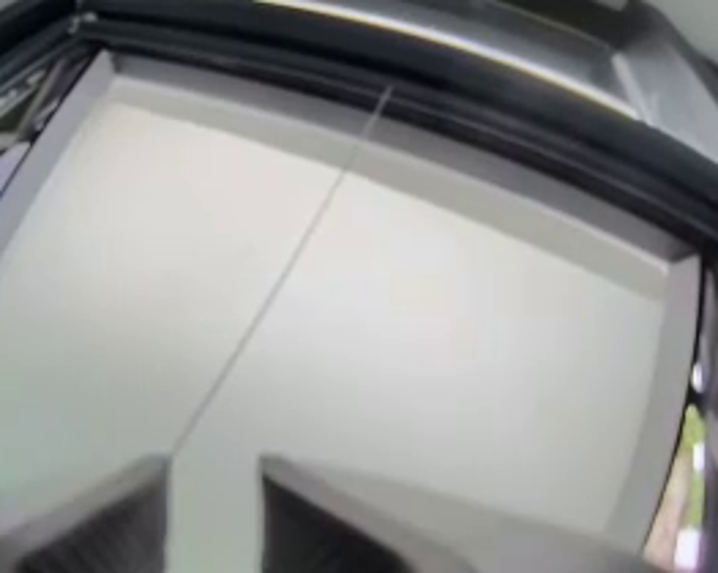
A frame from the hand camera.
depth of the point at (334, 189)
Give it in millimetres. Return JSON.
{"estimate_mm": 468}
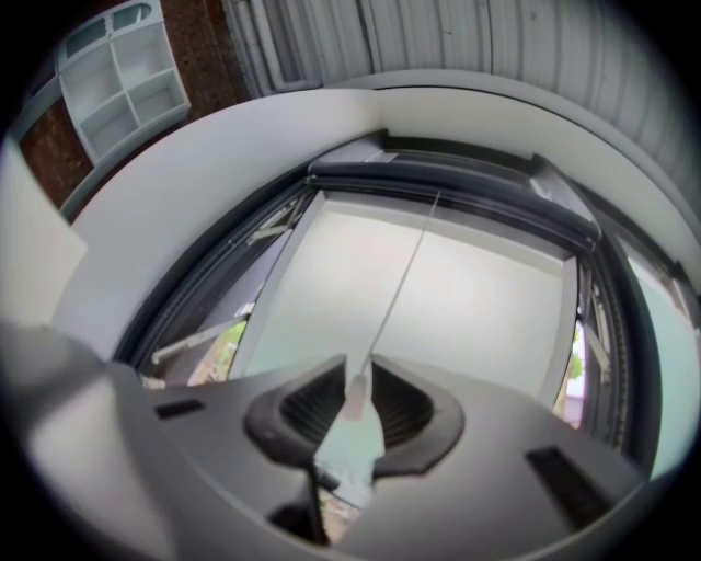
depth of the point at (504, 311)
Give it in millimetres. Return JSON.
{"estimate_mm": 294}
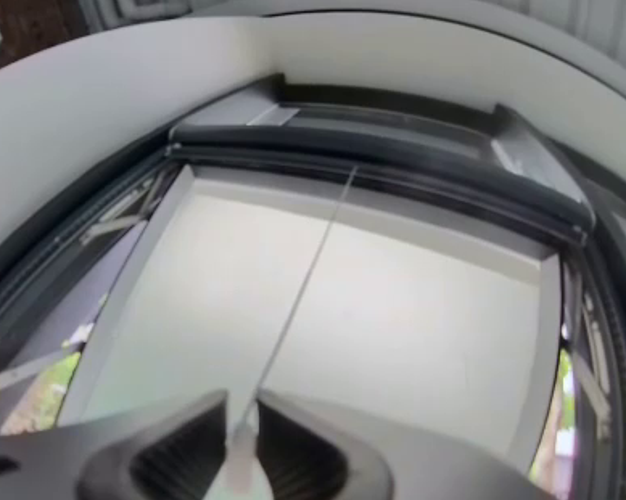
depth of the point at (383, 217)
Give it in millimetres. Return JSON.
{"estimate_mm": 469}
